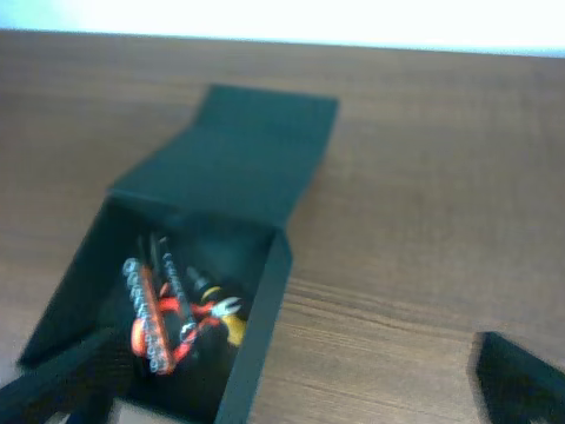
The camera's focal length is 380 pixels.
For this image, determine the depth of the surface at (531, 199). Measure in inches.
16.7 in
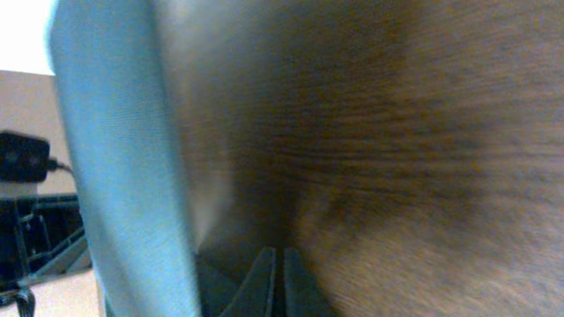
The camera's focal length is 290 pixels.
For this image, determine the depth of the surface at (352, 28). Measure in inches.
5.3 in
